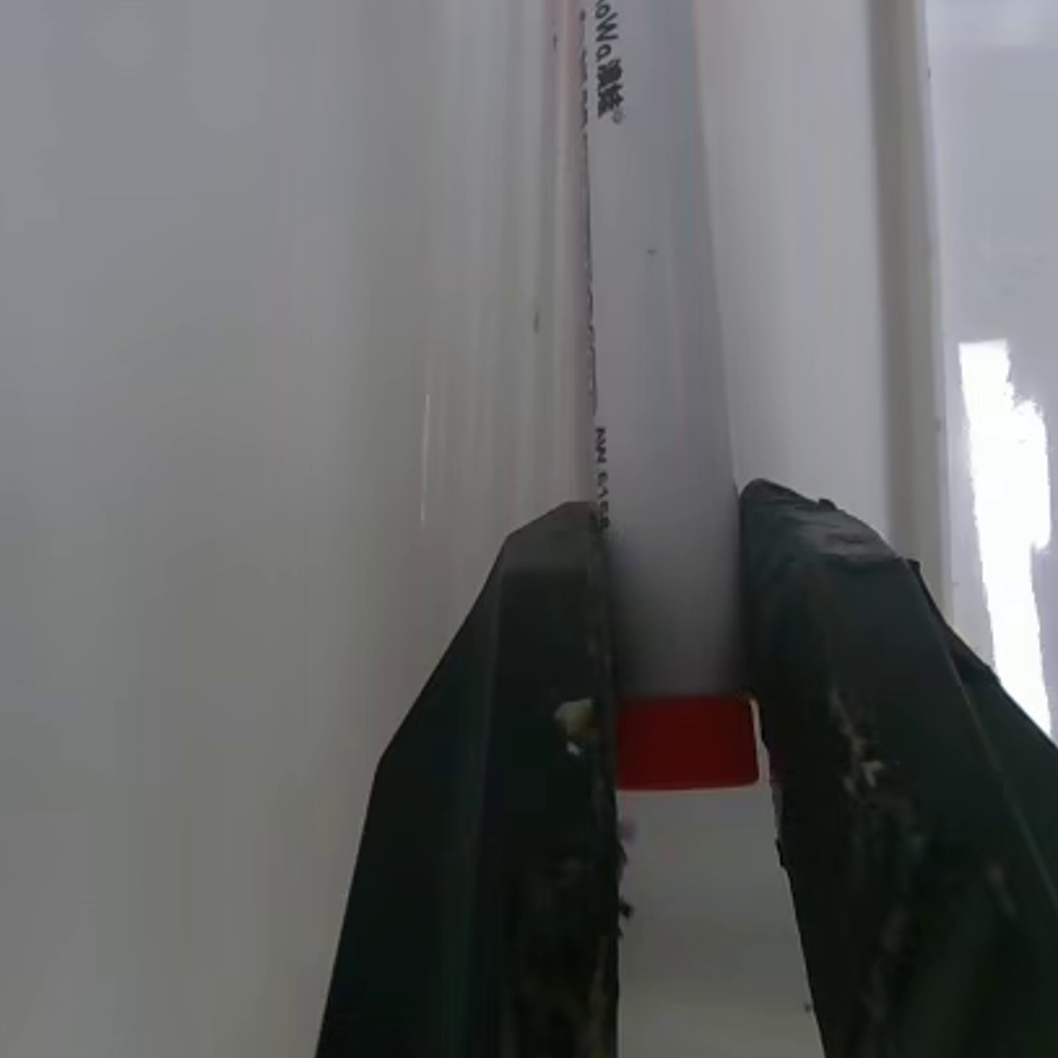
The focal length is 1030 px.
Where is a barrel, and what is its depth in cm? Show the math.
Pixel: (640, 308)
Edges: (590, 306), (715, 296)
Size in the image = sqrt((715 - 590)**2 + (306 - 296)**2) = 125 px
Physical size ~ 1.2 cm
Depth = focal length * physical size / size in the image = 1030 * 1.2 / 125 = 9.9 cm
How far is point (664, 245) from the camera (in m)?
0.10
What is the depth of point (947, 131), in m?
0.14
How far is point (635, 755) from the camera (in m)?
0.08
